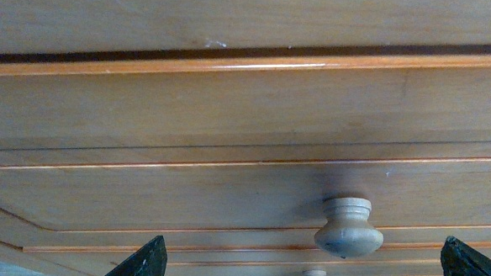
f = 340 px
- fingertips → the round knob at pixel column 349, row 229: 0.02 m
